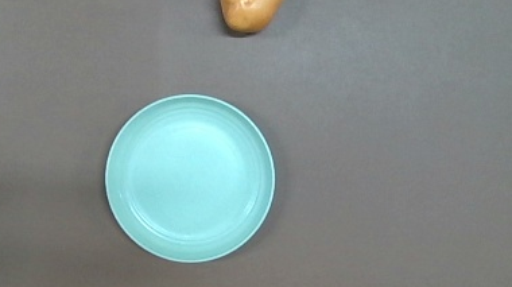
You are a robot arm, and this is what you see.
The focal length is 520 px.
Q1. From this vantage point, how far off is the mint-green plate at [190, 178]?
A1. approx. 24.5 inches

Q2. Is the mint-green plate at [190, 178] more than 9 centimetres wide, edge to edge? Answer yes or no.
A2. yes

